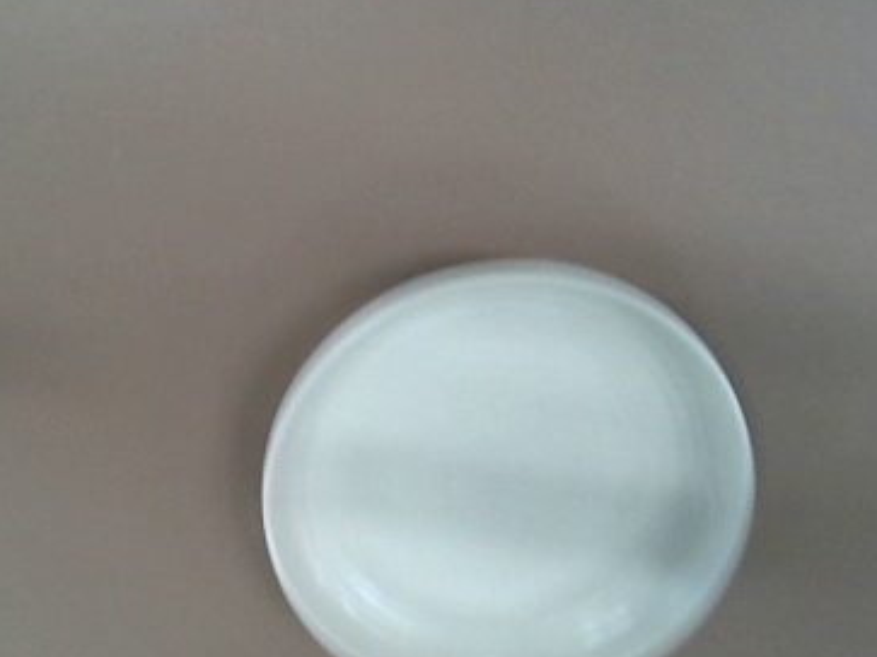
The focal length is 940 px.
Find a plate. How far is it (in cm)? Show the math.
Location: (510, 486)
Endpoints: (264, 486), (752, 486)
Size in the image = 752 − 264 = 488 px
Physical size ≈ 19.7 cm
Depth = focal length × physical size ÷ size in the image = 940 × 19.7 ÷ 488 = 37.9 cm
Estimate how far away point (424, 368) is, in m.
0.38
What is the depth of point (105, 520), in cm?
41.5
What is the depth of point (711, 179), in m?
0.36
